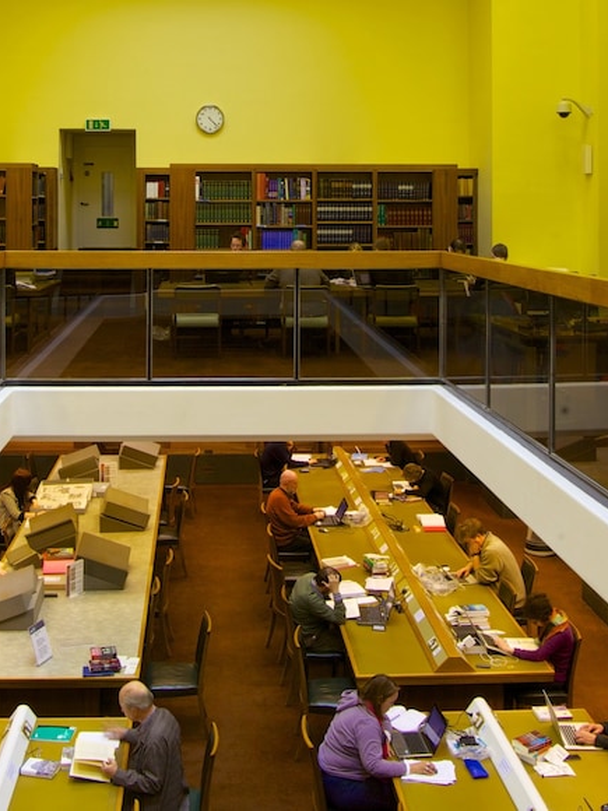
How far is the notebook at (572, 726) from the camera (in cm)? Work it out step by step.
Endpoints: (559, 692), (574, 751)
True size ≈ 32.0 cm
Size in pixels = sqrt((574 - 559)^2 + (751 - 692)^2) = 61 px
Focal length ≈ 1180 px
Depth = focal length * true size / size in pixels = 1180 * 32.0 / 61 = 619.0 cm
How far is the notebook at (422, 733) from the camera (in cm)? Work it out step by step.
Endpoints: (388, 730), (446, 730)
True size ≈ 30.4 cm
Size in pixels = 446 - 388 = 58 px
Depth = focal length * true size / size in pixels = 1180 * 30.4 / 58 = 618.5 cm
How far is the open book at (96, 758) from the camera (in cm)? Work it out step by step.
Endpoints: (72, 748), (118, 748)
True size ≈ 22.9 cm
Size in pixels = 118 - 72 = 46 px
Depth = focal length * true size / size in pixels = 1180 * 22.9 / 46 = 587.4 cm
